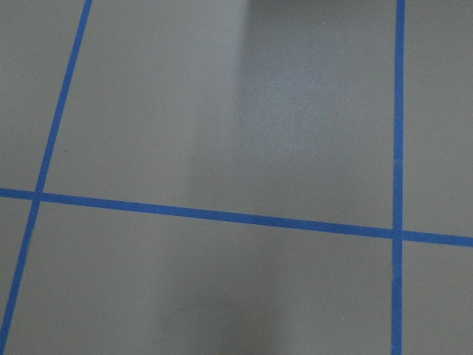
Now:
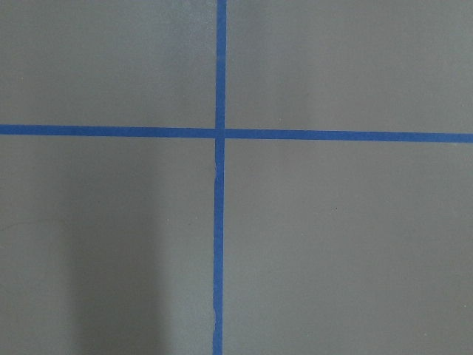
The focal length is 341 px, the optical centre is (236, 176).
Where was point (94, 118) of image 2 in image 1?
[275, 211]
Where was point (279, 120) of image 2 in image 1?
[460, 225]
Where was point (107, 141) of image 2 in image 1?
[286, 233]
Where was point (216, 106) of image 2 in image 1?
[393, 207]
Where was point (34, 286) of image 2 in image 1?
out of view
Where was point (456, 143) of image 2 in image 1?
out of view
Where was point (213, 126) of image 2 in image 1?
[390, 227]
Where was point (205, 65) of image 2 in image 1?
[382, 167]
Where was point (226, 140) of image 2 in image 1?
[404, 242]
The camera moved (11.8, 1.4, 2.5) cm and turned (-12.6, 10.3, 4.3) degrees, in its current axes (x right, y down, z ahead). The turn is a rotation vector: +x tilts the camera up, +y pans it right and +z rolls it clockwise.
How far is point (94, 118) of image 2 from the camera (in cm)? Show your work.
In image 1: (275, 211)
Lens distortion: small
With the camera's turn undone = (275, 211) rotated by (12.6, -10.3, -4.3) degrees = (213, 135)
Disparity in x = 213 - 94 = 119 px
Pixels from centre = 213 - 236 = -23 px
Depth = (focal length × move right - pixels from centre × move ahead) / disparity = (341 × 11.8 - (-23) × 2.5) / 119 = (4023.8 - (-57.5)) / 119 = 4081.3 / 119 = 34.3 cm
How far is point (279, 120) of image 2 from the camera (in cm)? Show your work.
In image 1: (460, 225)
Lens distortion: small
With the camera's turn undone = (460, 225) rotated by (12.6, -10.3, -4.3) degrees = (380, 135)
Disparity in x = 380 - 279 = 101 px
Pixels from centre = 380 - 236 = 144 px
Depth = (focal length × move right - pixels from centre × move ahead) / disparity = (341 × 11.8 - 144 × 2.5) / 101 = (4023.8 - 360) / 101 = 3663.8 / 101 = 36.3 cm
